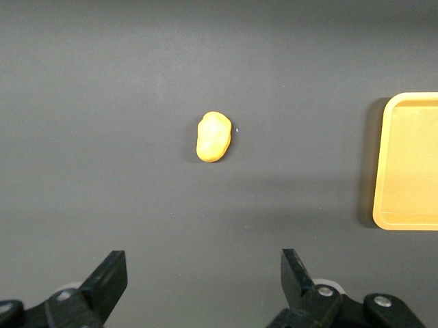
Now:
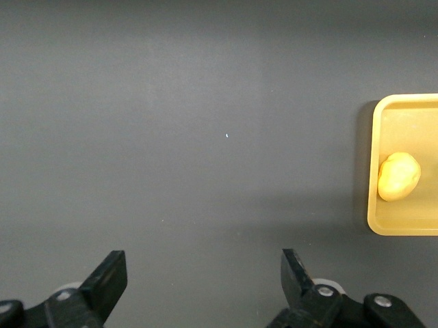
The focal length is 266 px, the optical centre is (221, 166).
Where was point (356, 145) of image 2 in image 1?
[364, 142]
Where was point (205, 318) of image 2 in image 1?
[212, 307]
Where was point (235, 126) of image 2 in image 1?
[245, 120]
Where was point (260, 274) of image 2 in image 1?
[266, 265]
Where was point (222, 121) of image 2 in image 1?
[233, 115]
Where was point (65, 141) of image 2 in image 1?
[73, 133]
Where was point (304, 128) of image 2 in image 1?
[314, 124]
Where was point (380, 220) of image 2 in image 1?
[385, 215]
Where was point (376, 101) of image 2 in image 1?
[387, 98]
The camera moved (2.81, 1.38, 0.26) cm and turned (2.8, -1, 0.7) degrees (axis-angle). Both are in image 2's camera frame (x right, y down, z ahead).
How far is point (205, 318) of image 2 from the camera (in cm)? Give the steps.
In image 1: (212, 307)
Lens distortion: small
Without the rotation = (212, 307) rotated by (-2.8, 1, -0.7) degrees = (218, 324)
Shift in x = 218 − 205 = 13 px
Pixels from centre = 218 − 221 = -3 px
Depth = (focal length × move right − pixels from centre × move ahead) / shift = (266 × 2.81 − (-3) × 0.26) / 13 = (747.46 − (-0.78)) / 13 = 748.24 / 13 = 57.6 cm
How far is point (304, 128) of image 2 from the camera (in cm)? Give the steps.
In image 1: (314, 124)
Lens distortion: small
Without the rotation = (314, 124) rotated by (-2.8, 1, -0.7) degrees = (318, 136)
Shift in x = 318 − 304 = 14 px
Pixels from centre = 318 − 221 = 97 px
Depth = (focal length × move right − pixels from centre × move ahead) / shift = (266 × 2.81 − 97 × 0.26) / 14 = (747.46 − 25.22) / 14 = 722.24 / 14 = 51.6 cm
